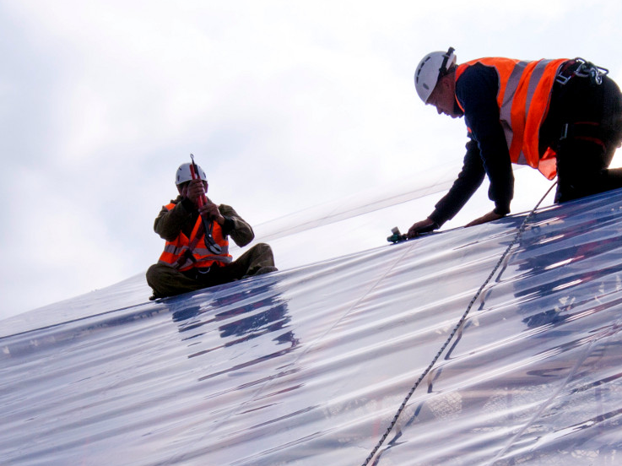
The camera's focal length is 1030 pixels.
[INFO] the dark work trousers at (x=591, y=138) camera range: 4.2 m
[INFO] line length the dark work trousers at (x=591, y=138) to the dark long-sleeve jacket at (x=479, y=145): 0.5 m
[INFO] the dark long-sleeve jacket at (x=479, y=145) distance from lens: 4.4 m
